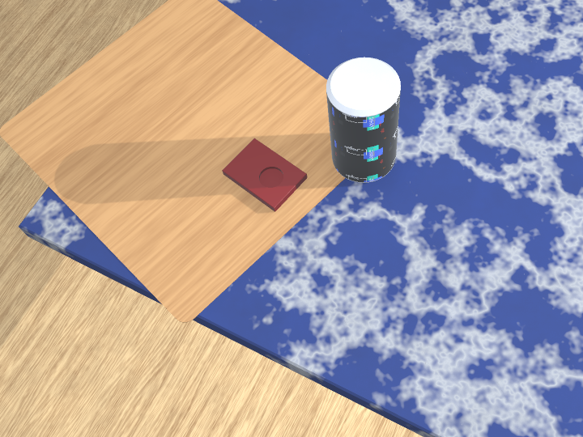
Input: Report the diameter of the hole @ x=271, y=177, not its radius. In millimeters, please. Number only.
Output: 25
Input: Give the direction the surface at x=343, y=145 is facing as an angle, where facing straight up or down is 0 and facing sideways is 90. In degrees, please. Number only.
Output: 90
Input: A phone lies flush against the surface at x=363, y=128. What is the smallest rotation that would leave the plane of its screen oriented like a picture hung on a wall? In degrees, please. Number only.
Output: 0
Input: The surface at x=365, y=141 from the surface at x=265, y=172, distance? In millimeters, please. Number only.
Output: 129
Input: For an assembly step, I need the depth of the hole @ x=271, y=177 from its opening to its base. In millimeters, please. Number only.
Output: 4
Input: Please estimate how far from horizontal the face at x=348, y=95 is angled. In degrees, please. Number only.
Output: 0
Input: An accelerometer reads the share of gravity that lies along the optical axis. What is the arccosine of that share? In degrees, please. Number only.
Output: 28
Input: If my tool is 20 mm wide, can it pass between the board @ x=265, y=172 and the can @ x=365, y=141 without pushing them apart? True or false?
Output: True.
